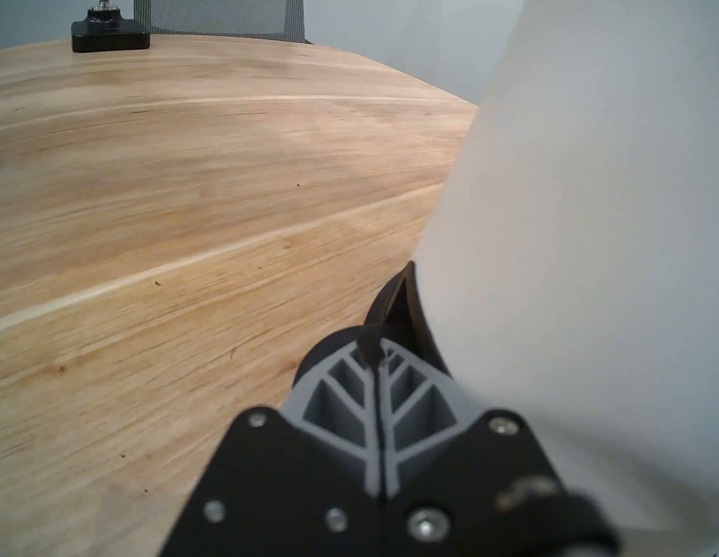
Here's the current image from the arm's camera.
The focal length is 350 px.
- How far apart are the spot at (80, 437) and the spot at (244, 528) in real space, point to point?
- 8.1cm.
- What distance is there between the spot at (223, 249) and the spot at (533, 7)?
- 15.7cm.
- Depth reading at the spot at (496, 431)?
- 6.8cm.
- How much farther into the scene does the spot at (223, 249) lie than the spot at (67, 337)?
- 5.4cm.
